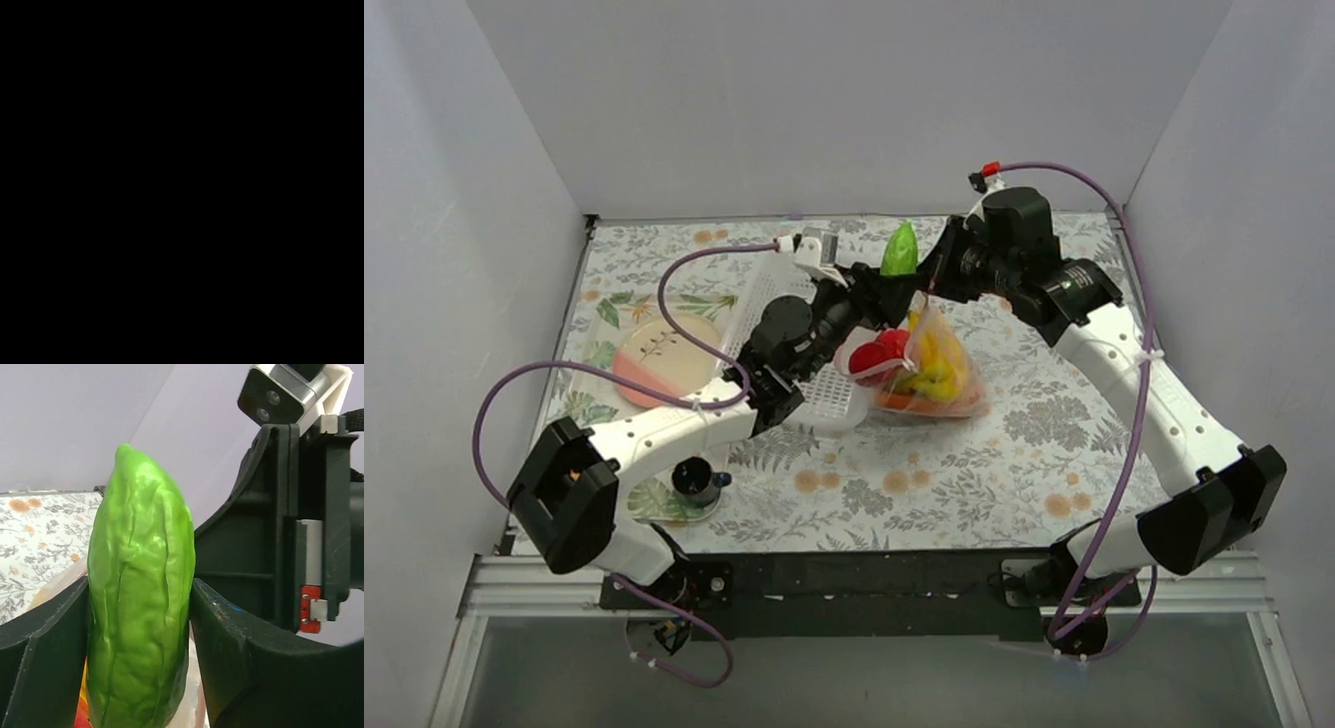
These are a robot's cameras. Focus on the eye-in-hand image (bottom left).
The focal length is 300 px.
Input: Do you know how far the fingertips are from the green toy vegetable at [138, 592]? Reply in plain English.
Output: Distance from the fingertips to the green toy vegetable at [138, 592]: 40 millimetres.
